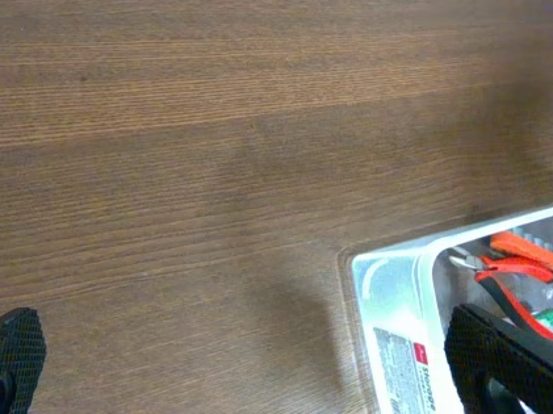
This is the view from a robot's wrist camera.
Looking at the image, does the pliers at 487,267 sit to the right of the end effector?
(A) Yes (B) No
A
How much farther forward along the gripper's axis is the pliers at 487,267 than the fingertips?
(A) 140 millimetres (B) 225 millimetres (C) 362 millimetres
B
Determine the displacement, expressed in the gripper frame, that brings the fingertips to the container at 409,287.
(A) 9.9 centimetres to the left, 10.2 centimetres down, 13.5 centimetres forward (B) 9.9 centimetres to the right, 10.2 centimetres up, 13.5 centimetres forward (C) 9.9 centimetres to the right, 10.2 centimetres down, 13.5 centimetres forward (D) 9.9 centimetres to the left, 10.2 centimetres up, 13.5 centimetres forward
C
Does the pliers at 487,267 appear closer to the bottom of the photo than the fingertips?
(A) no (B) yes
A
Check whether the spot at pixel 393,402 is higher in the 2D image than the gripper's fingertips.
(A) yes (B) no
B
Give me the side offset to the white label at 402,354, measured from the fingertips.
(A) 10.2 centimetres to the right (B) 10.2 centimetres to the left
A
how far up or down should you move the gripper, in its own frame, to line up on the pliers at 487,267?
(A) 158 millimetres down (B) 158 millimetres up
A
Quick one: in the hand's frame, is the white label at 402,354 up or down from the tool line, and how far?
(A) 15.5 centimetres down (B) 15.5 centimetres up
A
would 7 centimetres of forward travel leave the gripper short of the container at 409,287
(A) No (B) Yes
B
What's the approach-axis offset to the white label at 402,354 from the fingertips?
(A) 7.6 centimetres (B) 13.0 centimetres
B
